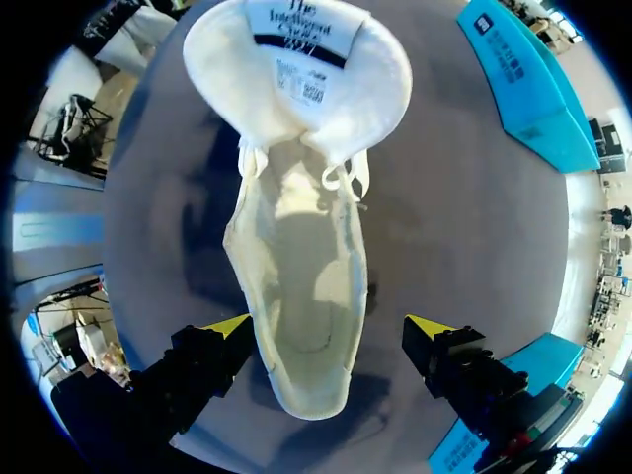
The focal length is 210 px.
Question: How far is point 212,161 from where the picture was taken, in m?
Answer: 0.187 meters.

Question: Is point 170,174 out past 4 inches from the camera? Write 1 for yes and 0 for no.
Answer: 1

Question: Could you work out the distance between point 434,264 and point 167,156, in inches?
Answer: 13.6 inches.

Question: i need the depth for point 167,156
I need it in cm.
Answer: 17.9 centimeters.

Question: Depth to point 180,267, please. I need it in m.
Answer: 0.190 meters.

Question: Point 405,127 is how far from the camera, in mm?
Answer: 202 millimeters.

